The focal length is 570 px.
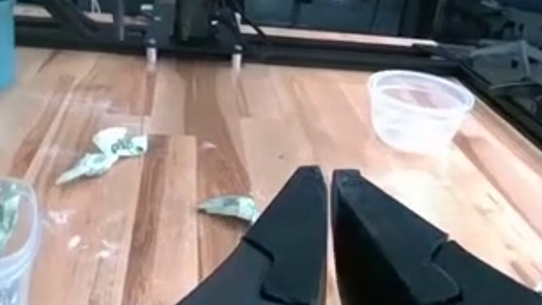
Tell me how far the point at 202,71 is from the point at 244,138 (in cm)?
18.3

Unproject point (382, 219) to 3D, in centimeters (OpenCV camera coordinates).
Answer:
(1.6, 0.9, 8.3)

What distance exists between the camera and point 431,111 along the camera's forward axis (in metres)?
0.543

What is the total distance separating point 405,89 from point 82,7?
430 mm

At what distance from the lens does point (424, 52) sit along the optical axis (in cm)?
83.9

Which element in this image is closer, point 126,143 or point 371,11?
point 126,143

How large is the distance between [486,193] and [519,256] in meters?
0.090

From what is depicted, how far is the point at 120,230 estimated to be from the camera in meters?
0.404

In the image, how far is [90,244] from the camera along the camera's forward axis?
15.22 inches

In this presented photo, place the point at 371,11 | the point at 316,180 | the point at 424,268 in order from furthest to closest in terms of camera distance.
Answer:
the point at 371,11 > the point at 316,180 > the point at 424,268

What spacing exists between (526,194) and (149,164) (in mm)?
336

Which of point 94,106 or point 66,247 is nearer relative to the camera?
point 66,247

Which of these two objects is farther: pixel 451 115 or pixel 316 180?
pixel 451 115

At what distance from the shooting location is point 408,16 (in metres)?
3.260

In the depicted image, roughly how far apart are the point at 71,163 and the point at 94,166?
0.073 ft

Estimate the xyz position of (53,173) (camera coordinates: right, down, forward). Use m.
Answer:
(-0.172, 0.016, 0.459)

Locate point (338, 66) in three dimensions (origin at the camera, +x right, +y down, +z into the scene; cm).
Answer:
(9.2, -11.9, 77.4)

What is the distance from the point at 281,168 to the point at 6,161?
22.7 cm

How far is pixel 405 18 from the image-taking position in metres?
3.297

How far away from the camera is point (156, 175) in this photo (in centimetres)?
47.4

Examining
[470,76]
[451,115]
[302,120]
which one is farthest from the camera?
[470,76]

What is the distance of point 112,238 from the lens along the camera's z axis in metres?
0.393

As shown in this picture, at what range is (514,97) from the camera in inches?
27.78
